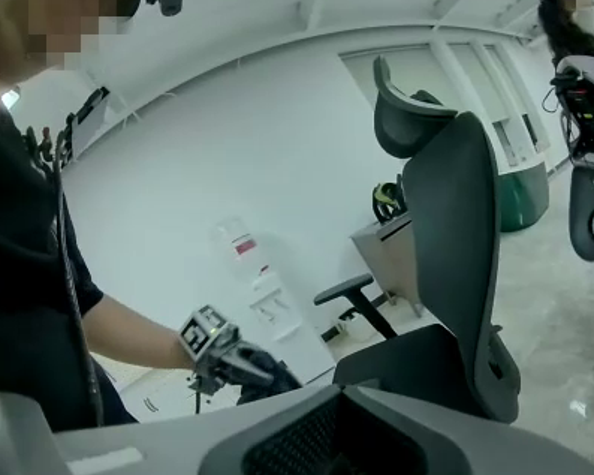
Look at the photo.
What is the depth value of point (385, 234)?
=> 4.8 feet
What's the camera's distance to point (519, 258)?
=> 4.2 feet
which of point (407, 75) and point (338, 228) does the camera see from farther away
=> Point (407, 75)
